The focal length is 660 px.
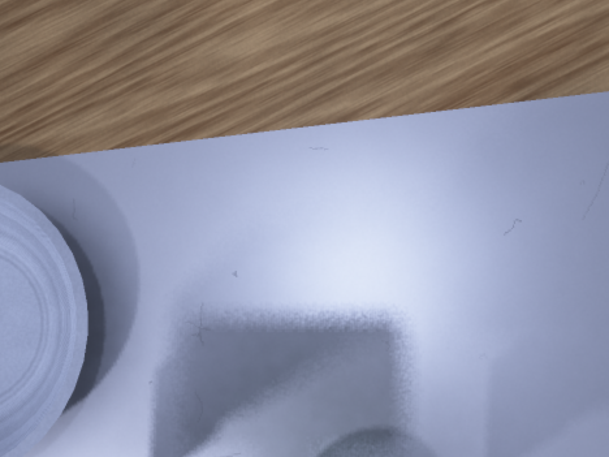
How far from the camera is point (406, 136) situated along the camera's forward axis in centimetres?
19.2

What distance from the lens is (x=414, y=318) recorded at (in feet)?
0.608

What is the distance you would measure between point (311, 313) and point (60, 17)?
0.385 feet

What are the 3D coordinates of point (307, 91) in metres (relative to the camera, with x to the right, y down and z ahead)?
(0.001, -0.040, 0.195)

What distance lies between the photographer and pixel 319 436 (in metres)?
0.182

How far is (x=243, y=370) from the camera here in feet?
0.609

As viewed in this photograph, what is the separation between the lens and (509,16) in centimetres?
19.6

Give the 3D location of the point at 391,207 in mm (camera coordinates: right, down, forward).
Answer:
(25, -6, 190)

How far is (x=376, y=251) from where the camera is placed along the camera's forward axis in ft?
0.617

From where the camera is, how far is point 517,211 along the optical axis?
7.40 inches

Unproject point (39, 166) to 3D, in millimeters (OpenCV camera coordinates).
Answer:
(-78, -18, 196)

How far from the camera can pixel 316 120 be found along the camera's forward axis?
194 mm

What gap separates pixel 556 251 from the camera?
0.610 feet

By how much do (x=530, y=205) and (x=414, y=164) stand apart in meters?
0.035
